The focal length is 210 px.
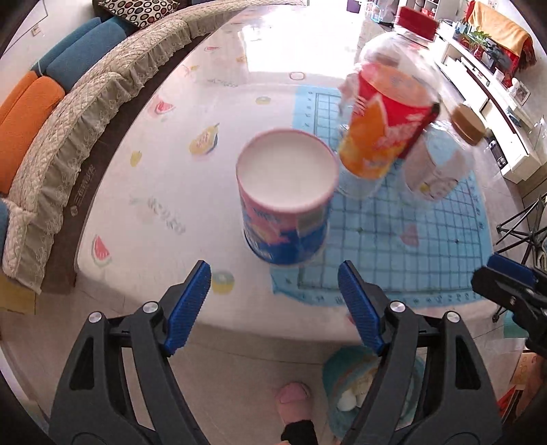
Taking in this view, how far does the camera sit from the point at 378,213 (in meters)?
0.236

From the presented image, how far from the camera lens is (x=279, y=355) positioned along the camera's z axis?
546 millimetres

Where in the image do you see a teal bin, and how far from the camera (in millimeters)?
(342, 386), 311 millimeters

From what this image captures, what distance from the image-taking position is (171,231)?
23.5cm

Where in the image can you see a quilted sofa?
(68, 143)

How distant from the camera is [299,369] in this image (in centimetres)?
52.3

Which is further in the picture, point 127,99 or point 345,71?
point 127,99

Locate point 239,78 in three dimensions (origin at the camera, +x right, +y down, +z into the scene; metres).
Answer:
(-0.071, -0.271, 0.358)

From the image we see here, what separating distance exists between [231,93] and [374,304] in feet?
1.265

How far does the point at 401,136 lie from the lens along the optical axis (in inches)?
5.57

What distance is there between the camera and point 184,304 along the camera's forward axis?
0.079m

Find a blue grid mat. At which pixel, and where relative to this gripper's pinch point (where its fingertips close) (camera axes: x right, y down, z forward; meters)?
[393, 246], offset (0.140, 0.003, 0.088)

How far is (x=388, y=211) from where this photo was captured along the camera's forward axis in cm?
23.6

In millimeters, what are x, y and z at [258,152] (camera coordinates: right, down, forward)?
(-11, -42, 138)

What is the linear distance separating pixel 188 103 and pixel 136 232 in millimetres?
254

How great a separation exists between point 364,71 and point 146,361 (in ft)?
0.659

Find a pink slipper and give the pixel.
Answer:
(294, 394)

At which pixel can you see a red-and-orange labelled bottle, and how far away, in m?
(386, 113), 0.124 m

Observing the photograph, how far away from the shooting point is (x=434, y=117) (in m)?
0.179

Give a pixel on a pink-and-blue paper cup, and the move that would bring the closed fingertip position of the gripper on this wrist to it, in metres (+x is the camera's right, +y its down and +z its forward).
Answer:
(287, 195), offset (0.008, -0.046, -0.006)

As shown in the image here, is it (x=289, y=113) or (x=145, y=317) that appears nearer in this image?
(x=145, y=317)

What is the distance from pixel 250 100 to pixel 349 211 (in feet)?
0.804

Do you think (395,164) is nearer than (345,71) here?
Yes
